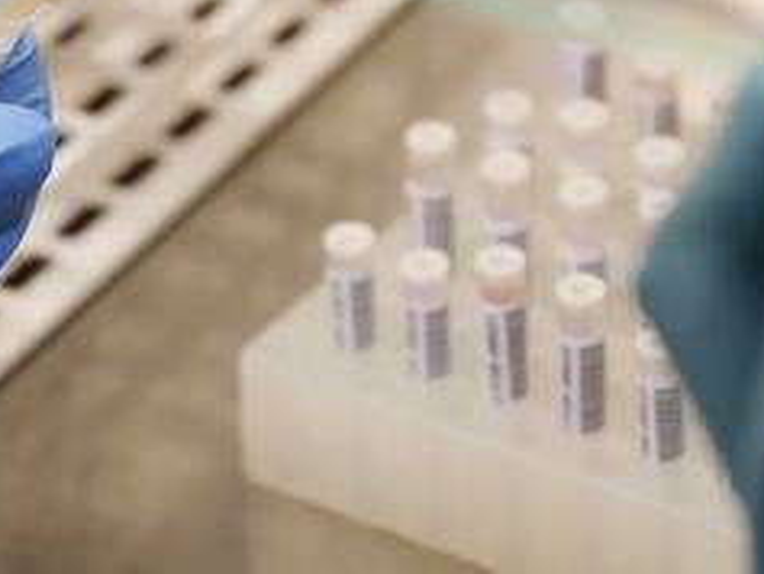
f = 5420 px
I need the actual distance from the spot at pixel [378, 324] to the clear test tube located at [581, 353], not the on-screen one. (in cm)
approx 5.7 cm
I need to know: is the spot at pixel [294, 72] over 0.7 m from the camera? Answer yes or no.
yes
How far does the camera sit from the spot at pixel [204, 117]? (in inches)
It's about 51.8 in away.
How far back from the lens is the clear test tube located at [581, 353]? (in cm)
Somewhere near 114.8 cm.
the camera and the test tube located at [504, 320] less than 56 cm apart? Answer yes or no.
no
